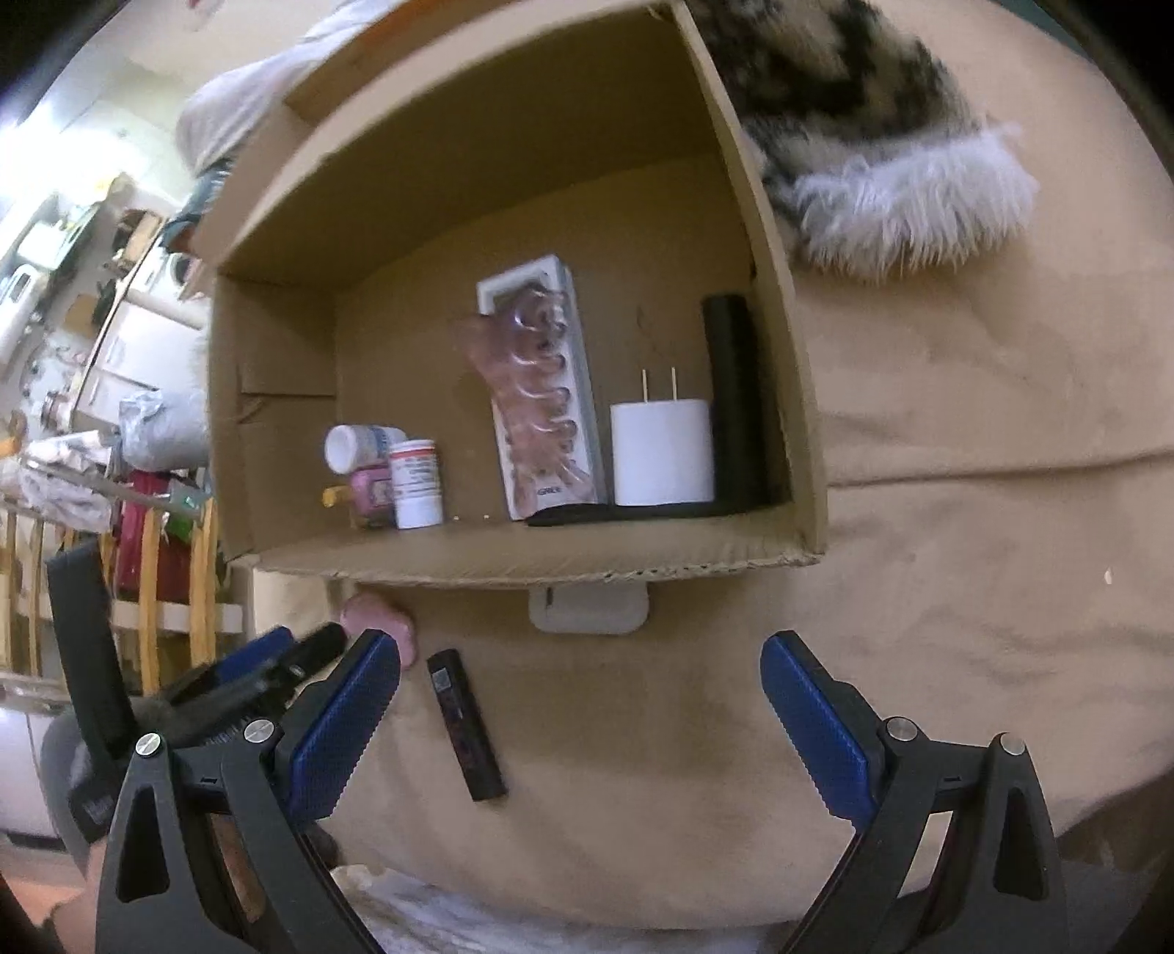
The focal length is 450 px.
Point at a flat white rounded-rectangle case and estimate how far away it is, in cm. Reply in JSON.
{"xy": [589, 607], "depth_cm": 18.3}
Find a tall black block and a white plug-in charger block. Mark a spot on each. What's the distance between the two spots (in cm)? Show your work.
Tall black block: pixel (731, 397), depth: about 17.1 cm
White plug-in charger block: pixel (662, 452), depth: about 17.5 cm
Offset across the image: about 3.6 cm
Depth offset = 17.5 - 17.1 = 0.4 cm
Straight-line distance = sqrt(offset across the image^2 + depth offset^2) = sqrt(3.6^2 + 0.4^2) = 3.6 cm
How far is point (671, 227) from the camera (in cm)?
18.2
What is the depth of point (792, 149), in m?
0.155
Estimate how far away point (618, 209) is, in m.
0.189
